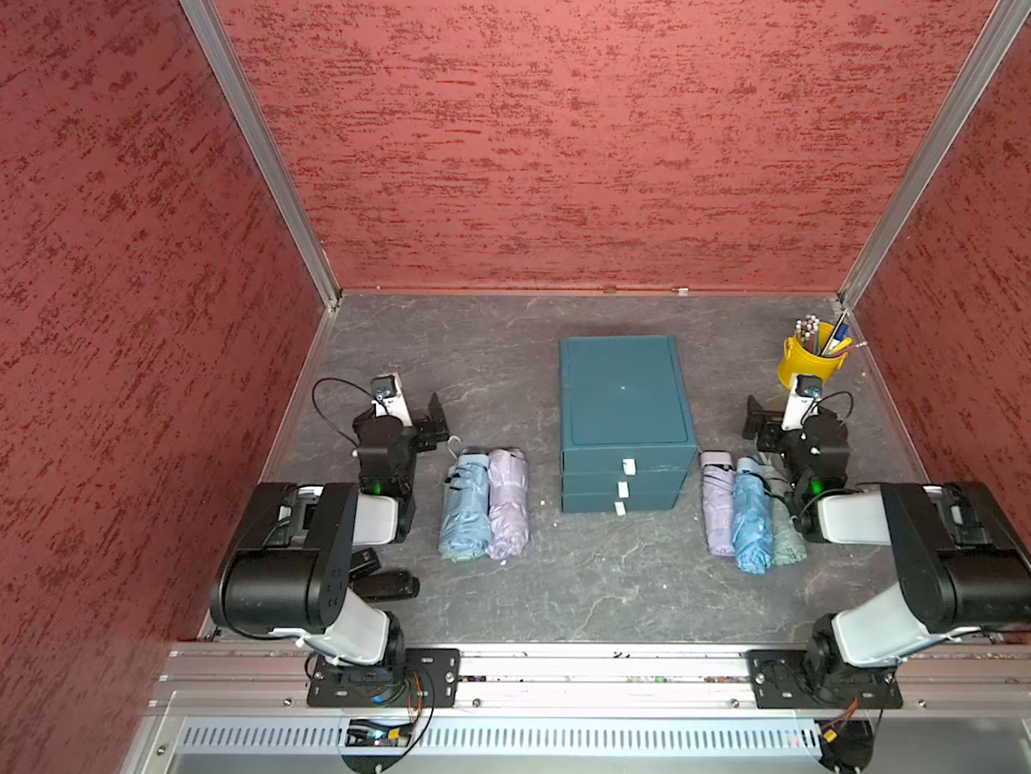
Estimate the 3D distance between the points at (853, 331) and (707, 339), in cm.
36.7
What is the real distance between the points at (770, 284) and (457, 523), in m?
0.881
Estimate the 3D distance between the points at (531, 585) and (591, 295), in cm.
65.5
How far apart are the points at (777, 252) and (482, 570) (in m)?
0.879
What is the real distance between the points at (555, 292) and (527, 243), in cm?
16.0
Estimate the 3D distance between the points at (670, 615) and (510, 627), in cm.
23.9
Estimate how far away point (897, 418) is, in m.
1.100
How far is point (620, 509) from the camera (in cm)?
87.3
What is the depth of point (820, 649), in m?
0.671
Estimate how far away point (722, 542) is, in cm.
85.1
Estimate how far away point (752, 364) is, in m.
1.126
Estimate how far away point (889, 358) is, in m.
1.170
